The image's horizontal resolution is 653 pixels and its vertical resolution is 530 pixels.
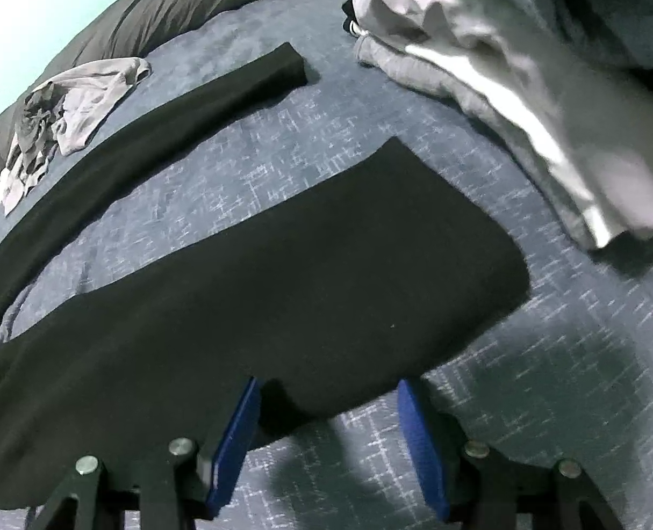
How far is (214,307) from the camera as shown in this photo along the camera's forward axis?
6.15 inches

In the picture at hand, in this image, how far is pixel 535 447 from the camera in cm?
8.9

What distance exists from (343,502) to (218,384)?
0.075 metres

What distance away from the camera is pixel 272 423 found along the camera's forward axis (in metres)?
0.125

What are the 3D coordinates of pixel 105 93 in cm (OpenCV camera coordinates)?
(-44.6, -36.5, 49.7)

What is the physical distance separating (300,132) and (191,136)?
0.403ft

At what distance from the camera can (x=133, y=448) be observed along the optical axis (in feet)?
0.418

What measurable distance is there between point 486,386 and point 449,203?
8.7cm

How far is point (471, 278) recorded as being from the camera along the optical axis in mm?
127

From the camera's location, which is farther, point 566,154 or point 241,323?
point 241,323

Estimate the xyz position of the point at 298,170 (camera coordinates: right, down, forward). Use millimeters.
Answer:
(-19, -65, 221)

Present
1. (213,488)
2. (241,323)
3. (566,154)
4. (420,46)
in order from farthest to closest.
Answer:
1. (420,46)
2. (241,323)
3. (566,154)
4. (213,488)

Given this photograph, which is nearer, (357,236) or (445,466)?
(445,466)

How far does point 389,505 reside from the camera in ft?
0.313

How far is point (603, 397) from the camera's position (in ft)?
0.285

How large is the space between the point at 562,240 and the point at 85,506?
8.04 inches

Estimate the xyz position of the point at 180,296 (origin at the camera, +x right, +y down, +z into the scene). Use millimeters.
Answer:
(-78, 15, 165)

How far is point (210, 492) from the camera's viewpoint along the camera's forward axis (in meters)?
0.061

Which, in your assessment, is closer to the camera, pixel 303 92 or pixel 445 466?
pixel 445 466

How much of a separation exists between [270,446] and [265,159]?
0.198 meters

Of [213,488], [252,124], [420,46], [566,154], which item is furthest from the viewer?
[252,124]

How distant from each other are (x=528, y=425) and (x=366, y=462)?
0.208ft

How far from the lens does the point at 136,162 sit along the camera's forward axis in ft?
0.958
